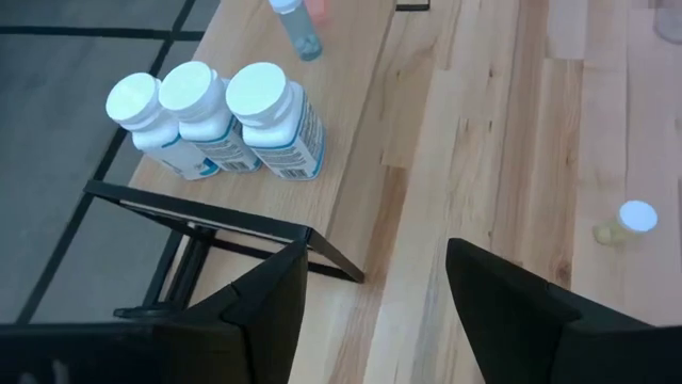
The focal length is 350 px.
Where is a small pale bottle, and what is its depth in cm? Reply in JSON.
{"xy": [635, 220], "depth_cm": 28.3}
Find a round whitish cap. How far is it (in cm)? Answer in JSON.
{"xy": [257, 86], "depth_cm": 20.6}
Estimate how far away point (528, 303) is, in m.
0.066
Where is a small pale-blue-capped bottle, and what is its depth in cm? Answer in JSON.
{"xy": [306, 51], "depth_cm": 30.7}
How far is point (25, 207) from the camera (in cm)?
158.2
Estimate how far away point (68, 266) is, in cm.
142.1
